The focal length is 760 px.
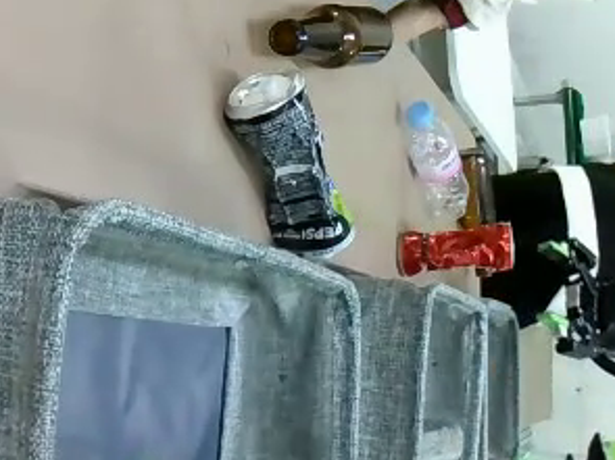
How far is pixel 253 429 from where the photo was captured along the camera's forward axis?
18.60 inches

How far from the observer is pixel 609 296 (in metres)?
0.922

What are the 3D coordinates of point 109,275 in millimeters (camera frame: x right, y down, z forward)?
(-97, 22, 360)

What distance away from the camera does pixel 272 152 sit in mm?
493

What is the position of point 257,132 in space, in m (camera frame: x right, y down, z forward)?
(-0.032, -0.063, 0.482)

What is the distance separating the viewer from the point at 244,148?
0.517 m

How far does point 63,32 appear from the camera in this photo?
35.4 cm

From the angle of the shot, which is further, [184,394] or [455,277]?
[455,277]

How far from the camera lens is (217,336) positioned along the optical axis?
18.18 inches

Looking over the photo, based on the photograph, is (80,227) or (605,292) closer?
(80,227)

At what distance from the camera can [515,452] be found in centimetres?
105.0

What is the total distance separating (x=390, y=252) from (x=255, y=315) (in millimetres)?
341

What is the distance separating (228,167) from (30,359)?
290mm

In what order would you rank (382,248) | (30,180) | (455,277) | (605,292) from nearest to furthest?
(30,180), (382,248), (605,292), (455,277)

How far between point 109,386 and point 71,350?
0.035 m

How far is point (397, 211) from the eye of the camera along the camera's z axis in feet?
2.707

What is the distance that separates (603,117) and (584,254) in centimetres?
143.3

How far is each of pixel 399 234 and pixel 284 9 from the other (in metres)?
0.323

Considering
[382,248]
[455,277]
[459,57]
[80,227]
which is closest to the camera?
[80,227]

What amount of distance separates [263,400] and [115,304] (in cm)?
14.6

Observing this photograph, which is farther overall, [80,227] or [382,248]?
[382,248]

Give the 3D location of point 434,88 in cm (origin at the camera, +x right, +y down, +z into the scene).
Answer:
(17.5, -19.4, 101.2)

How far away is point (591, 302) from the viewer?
35.97 inches
